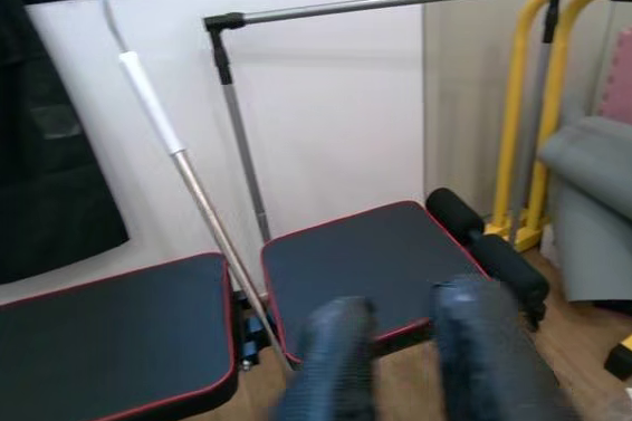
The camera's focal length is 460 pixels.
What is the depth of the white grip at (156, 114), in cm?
54.6
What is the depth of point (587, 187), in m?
1.071
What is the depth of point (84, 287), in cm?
70.7
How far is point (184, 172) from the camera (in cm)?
59.2
